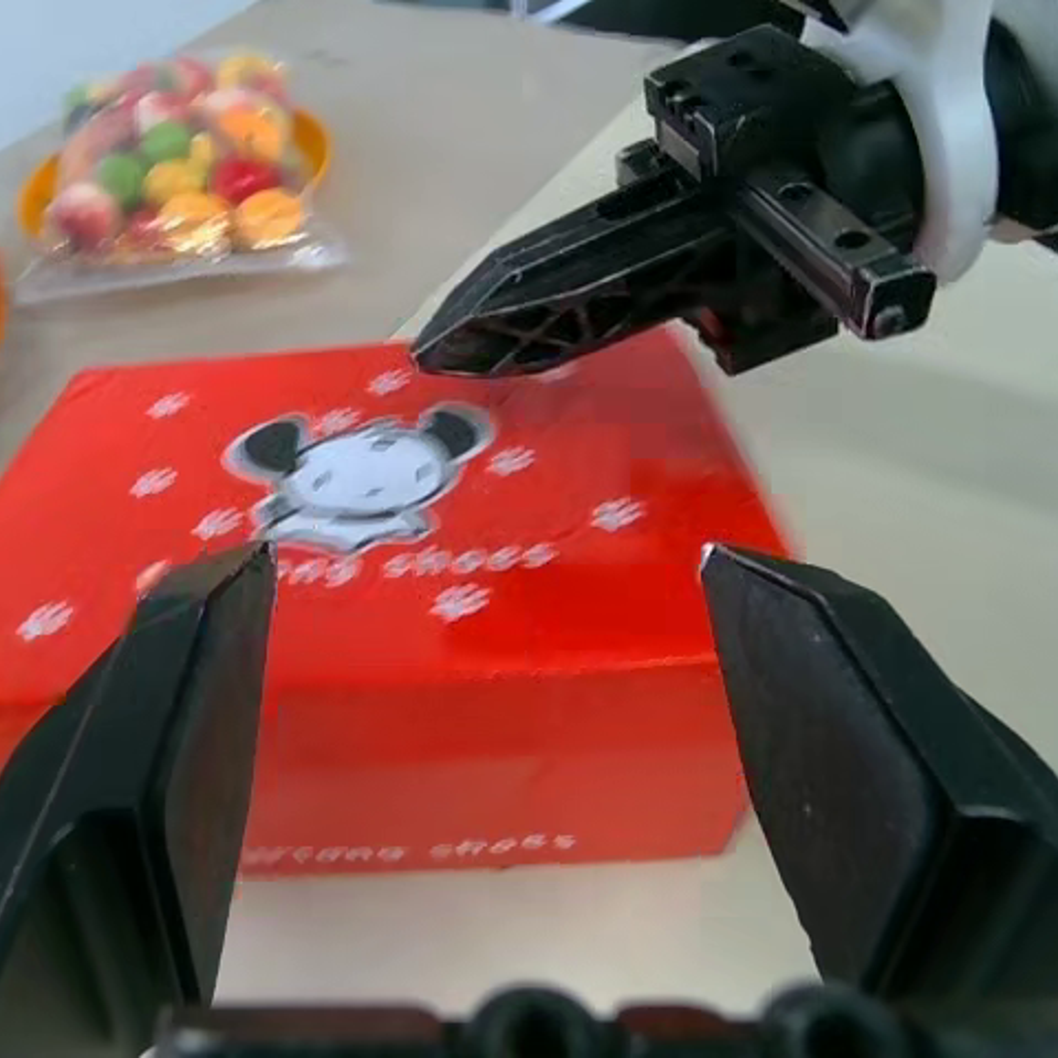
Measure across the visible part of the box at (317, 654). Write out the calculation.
Physical span ≈ 14.4 cm
Endpoints: (304, 354), (327, 869)
Span in pixels = √((327 - 304)² + (869 - 354)²) = 516 px
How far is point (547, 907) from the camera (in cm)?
23.0
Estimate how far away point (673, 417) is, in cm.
21.1
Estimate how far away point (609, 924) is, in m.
0.226
